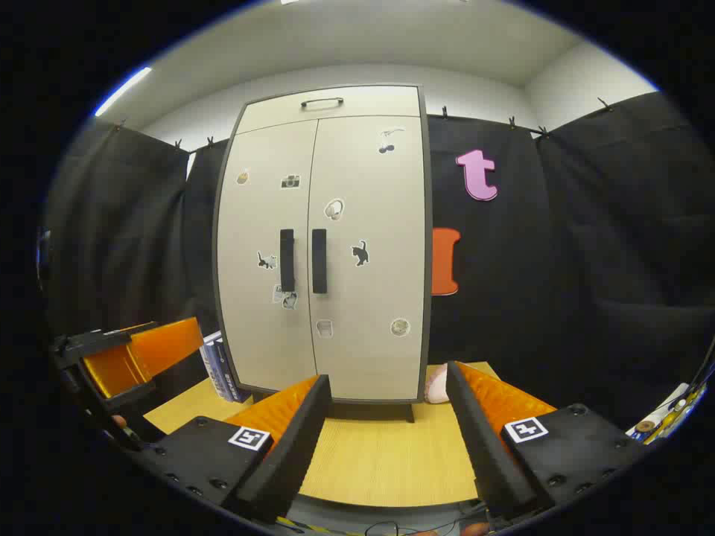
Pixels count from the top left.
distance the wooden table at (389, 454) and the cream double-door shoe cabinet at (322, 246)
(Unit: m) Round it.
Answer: About 0.62 meters apart.
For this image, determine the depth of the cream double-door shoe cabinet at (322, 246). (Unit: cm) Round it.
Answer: Maybe 50 centimeters.
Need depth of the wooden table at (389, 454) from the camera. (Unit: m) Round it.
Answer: 0.43 meters from the camera.
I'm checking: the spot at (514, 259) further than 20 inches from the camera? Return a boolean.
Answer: True
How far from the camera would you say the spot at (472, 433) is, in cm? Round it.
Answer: It's 7 centimeters away.
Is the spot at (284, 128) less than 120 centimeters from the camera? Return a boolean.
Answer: True
